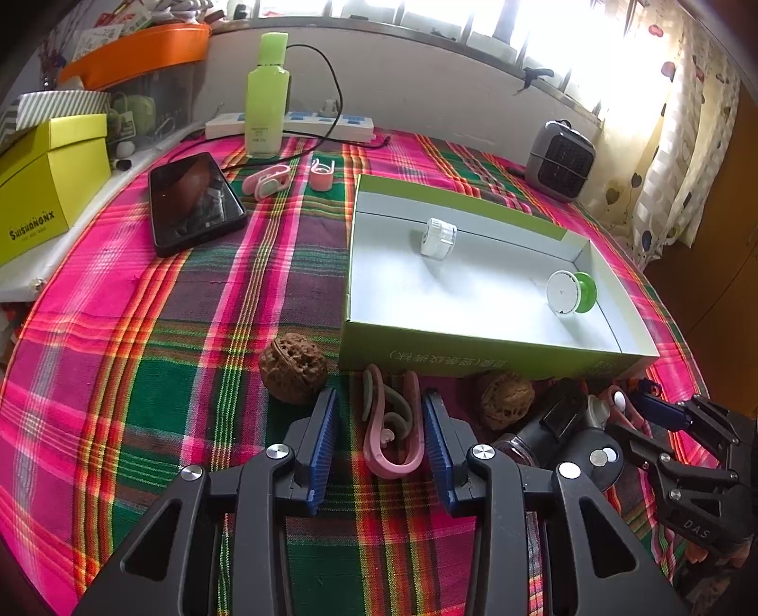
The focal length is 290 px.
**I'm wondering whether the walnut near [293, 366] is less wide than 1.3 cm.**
No

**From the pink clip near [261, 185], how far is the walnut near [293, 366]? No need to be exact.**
17 cm

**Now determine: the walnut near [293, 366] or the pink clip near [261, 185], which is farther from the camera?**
The pink clip

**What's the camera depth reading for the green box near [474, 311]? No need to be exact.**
18 cm

